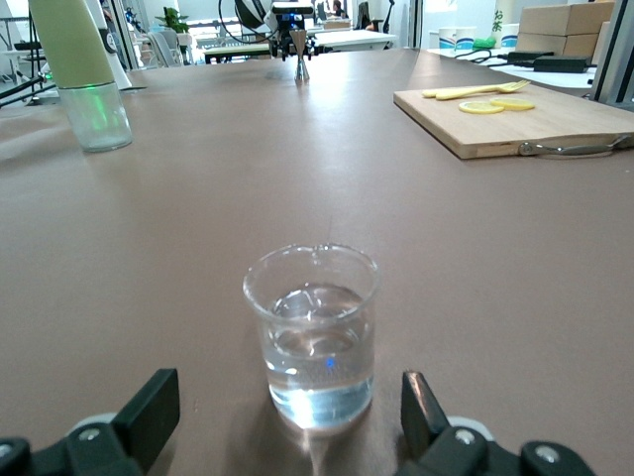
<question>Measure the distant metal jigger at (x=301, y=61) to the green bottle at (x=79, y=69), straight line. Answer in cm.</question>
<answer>The estimated distance from the green bottle at (x=79, y=69) to the distant metal jigger at (x=301, y=61) is 57.3cm.</answer>
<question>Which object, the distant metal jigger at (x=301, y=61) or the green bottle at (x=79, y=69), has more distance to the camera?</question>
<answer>Between the distant metal jigger at (x=301, y=61) and the green bottle at (x=79, y=69), the object deeper in the scene is the distant metal jigger.</answer>
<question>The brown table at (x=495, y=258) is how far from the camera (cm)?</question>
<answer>The range from the camera to the brown table at (x=495, y=258) is 24.3cm.</answer>
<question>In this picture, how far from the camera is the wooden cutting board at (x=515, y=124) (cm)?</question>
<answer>Relative to the camera, the wooden cutting board at (x=515, y=124) sits at a depth of 44.4cm.</answer>
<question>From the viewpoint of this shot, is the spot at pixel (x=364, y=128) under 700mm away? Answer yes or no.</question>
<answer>yes</answer>
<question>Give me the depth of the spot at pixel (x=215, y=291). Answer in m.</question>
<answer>The z-distance from the camera to the spot at pixel (x=215, y=291) is 0.233m.</answer>
